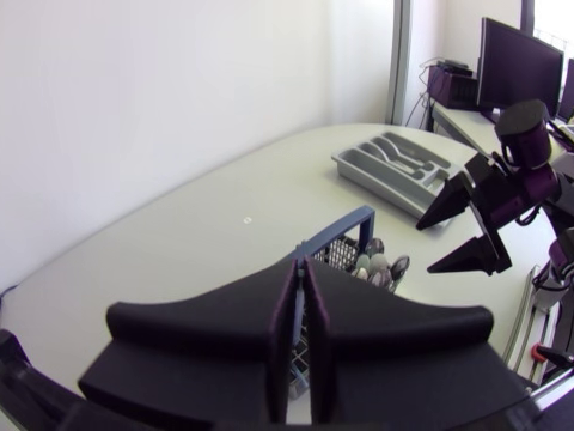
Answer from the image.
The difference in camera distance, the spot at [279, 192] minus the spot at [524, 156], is 0.50 m.
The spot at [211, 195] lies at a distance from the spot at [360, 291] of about 0.69 m.
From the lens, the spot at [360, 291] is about 0.07 m away.
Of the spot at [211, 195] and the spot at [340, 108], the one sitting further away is the spot at [340, 108].
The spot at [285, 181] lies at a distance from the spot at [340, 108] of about 0.58 m.
